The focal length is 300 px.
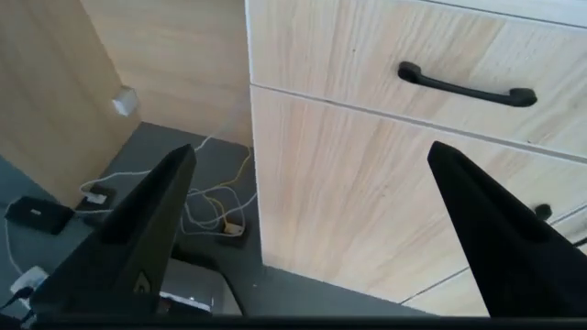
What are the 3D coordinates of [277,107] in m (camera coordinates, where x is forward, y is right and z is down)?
(0.412, -0.019, -0.080)

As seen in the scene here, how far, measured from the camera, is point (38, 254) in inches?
43.58

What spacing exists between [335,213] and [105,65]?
1.033 metres

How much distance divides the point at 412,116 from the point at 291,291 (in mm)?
850

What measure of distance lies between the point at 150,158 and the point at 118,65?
382mm

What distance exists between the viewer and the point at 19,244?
44.11 inches

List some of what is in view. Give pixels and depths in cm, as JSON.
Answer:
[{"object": "drawers", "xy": [385, 183], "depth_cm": 50.9}]

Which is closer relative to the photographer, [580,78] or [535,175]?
[580,78]

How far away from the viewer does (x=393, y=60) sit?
30.6 cm

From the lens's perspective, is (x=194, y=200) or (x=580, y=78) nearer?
(x=580, y=78)

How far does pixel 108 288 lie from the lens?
6.2 cm

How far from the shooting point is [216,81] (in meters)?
1.058

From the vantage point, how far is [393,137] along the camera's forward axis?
0.409 m

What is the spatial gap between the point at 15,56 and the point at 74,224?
634 mm

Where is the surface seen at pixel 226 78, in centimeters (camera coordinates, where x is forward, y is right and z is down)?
(103.6, -22.7, -30.4)

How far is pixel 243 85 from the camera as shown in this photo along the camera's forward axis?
104.1 centimetres

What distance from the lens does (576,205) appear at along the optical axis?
1.475 feet

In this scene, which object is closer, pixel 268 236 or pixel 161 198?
pixel 161 198
